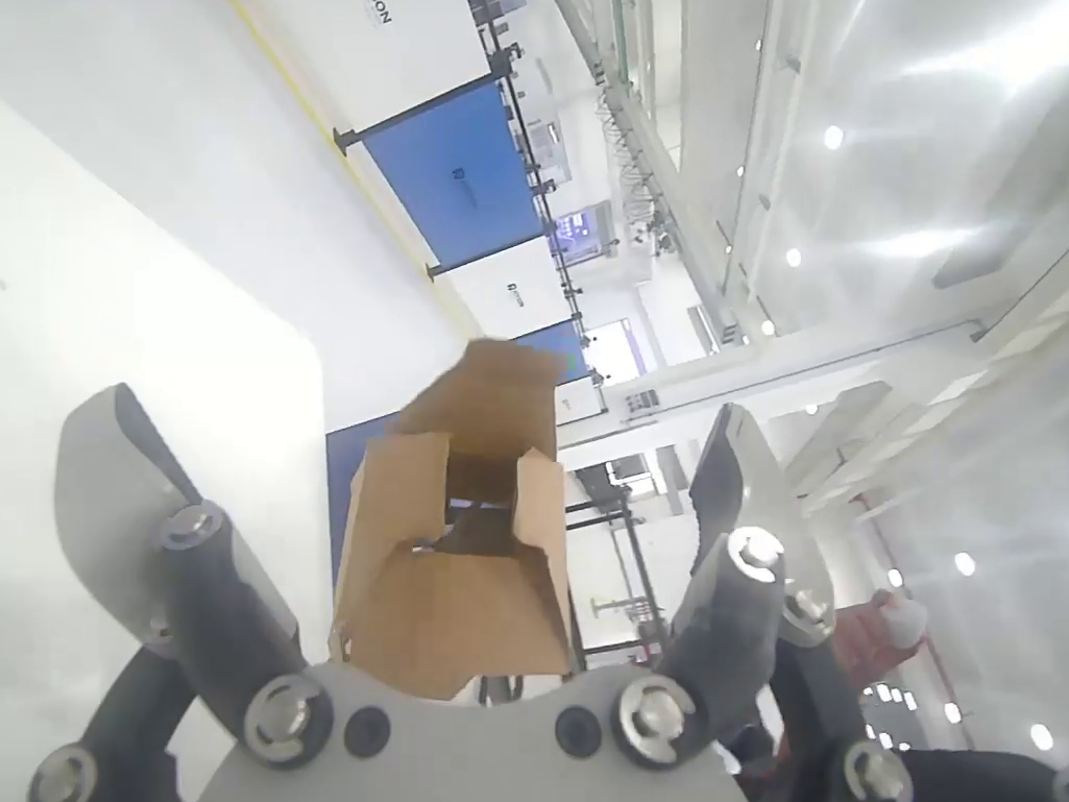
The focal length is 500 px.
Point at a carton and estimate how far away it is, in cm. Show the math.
Pixel: (452, 568)
Edges: (347, 522), (563, 517)
Size in pixels = √((563 − 347)² + (522 − 517)²) = 216 px
Actual size ≈ 8.1 cm
Distance = focal length × actual size / size in pixels = 500 × 8.1 / 216 = 18.8 cm
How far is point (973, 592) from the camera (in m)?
5.45
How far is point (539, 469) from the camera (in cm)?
19.6
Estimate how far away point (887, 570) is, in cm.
651.8
